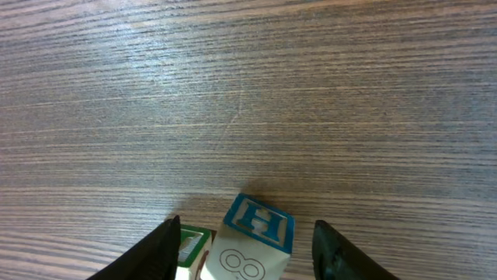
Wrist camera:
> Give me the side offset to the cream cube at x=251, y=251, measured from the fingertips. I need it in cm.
Right: 0.2 cm
